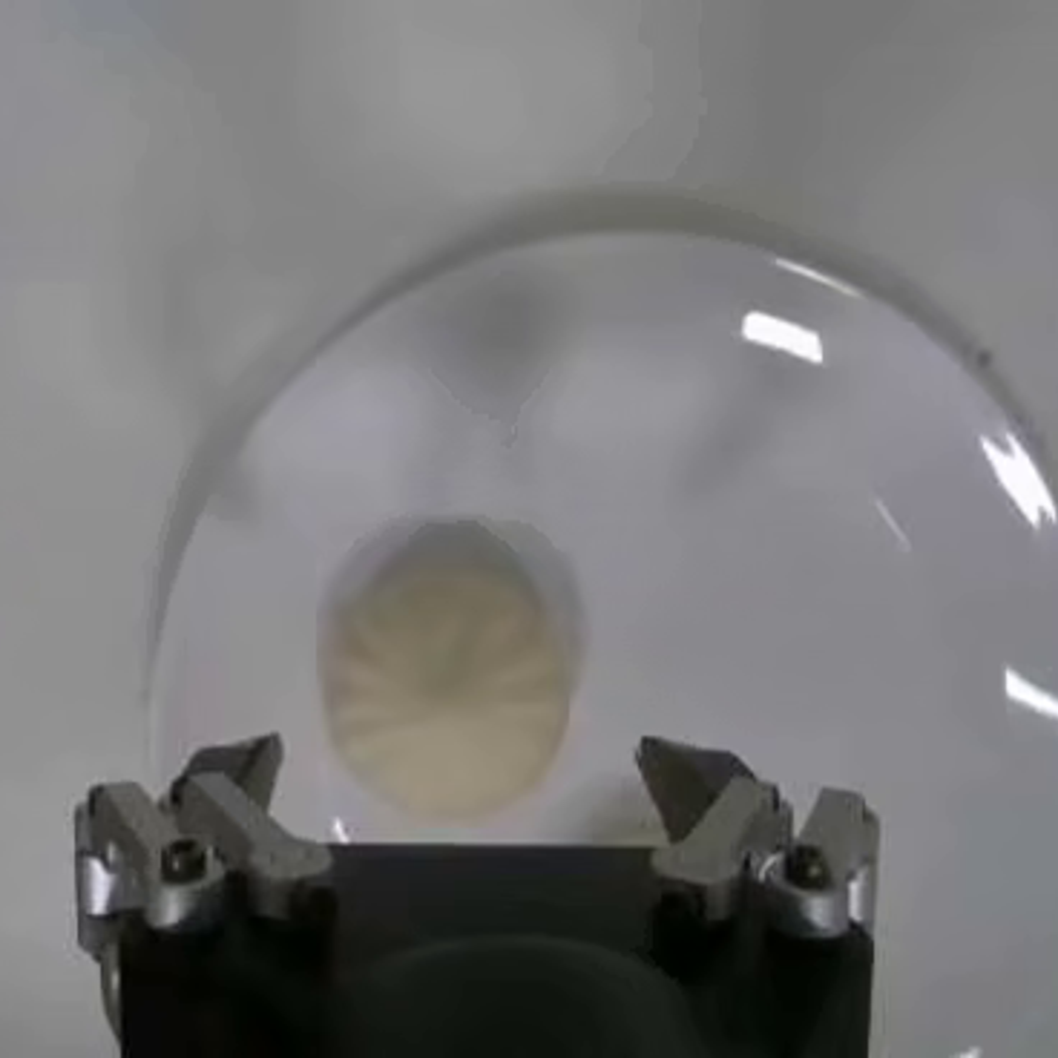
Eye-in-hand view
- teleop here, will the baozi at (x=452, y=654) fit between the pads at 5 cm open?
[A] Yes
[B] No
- B
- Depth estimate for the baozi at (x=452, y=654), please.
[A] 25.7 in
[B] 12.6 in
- B
